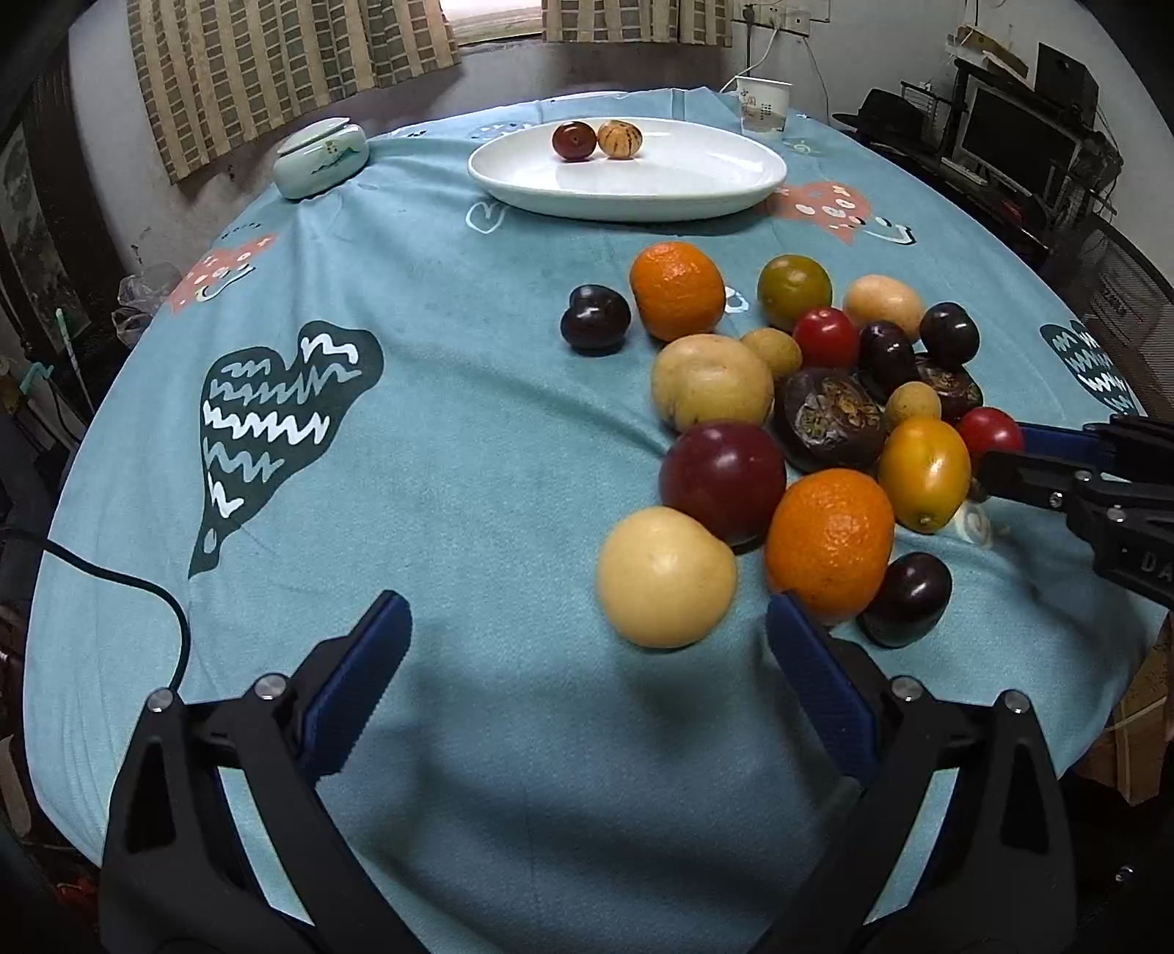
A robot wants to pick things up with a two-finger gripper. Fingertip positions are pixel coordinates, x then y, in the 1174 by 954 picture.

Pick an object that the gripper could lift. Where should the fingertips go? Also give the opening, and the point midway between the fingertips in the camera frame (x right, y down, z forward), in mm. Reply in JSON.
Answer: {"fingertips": [[567, 291], [619, 365]], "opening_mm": 60, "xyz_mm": [2, -63, 196]}

